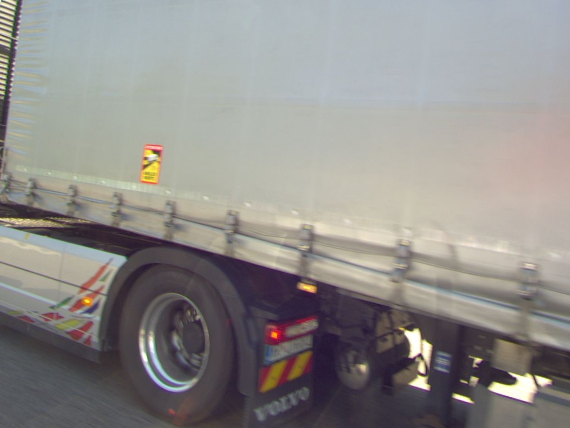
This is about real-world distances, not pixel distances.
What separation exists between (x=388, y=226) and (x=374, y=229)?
7 cm

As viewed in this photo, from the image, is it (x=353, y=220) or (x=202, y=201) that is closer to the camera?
(x=353, y=220)

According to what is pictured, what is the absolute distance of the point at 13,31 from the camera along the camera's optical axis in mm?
4555

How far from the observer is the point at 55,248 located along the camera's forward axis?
4.04 meters

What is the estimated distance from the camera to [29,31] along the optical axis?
174 inches

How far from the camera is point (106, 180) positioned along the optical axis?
3.69m

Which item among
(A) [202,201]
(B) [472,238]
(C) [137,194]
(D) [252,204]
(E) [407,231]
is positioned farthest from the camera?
(C) [137,194]

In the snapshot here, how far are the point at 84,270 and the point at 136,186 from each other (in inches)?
30.8

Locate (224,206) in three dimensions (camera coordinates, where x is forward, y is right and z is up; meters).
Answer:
(3.10, -0.35, 0.04)

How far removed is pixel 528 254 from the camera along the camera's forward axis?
2105 mm

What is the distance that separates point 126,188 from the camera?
357 centimetres

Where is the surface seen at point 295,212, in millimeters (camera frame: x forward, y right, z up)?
(2802, 59, 7)

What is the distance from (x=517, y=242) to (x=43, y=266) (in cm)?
341

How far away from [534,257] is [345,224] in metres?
0.89

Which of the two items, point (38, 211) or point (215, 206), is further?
point (38, 211)

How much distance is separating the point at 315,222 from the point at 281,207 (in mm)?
230

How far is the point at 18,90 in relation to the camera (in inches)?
174

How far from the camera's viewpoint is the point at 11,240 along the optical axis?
4340 millimetres

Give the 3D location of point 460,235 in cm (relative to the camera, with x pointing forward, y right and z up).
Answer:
(224, 76, -9)

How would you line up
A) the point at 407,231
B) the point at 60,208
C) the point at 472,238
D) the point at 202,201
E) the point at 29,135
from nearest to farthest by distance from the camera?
the point at 472,238, the point at 407,231, the point at 202,201, the point at 29,135, the point at 60,208

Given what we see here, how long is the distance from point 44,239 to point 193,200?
1667 millimetres

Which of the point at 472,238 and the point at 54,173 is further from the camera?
the point at 54,173

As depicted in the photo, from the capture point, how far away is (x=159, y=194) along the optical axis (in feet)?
11.2
